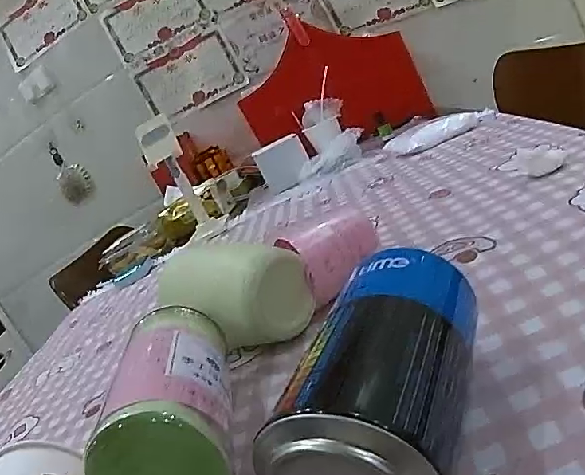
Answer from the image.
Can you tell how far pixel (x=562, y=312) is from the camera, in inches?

Around 8.7 inches

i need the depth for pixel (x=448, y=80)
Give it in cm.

Around 124.1 centimetres

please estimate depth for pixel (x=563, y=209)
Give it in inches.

Around 12.7 inches

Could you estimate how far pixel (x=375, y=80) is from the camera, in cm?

Around 105.3 centimetres

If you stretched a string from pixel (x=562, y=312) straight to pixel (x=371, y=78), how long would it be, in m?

Around 0.920 metres

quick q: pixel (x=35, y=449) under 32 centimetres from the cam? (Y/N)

Y

